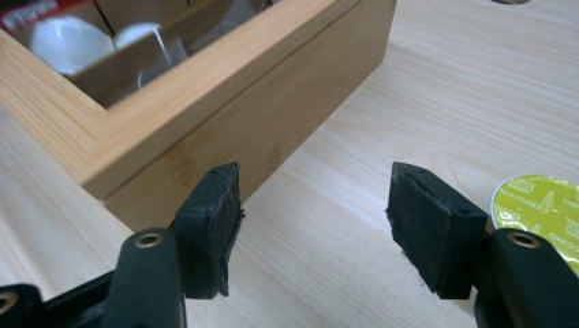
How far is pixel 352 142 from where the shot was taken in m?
0.208

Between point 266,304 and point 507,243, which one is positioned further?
point 266,304

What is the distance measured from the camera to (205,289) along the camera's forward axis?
2.83 inches

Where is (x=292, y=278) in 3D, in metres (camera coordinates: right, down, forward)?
(0.002, 0.060, 0.156)

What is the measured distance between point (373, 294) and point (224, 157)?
10.1 centimetres

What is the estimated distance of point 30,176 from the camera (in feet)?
0.673

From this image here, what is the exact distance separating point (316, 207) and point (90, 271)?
0.432ft

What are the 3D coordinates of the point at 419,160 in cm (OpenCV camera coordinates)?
(8.7, -0.2, 19.6)

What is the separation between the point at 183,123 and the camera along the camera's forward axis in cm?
11.3

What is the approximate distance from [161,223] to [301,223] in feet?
0.258

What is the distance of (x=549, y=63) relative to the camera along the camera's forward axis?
0.248 metres

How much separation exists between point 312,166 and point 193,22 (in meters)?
0.117

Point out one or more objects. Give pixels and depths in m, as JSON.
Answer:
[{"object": "lime-green capsule", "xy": [542, 205], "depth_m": 0.133}]

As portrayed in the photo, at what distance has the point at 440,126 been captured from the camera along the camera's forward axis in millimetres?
213

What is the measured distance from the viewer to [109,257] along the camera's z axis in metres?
0.167

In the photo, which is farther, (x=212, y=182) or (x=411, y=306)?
(x=411, y=306)

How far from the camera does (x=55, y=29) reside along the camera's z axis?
17.0 centimetres

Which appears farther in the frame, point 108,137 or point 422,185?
point 108,137
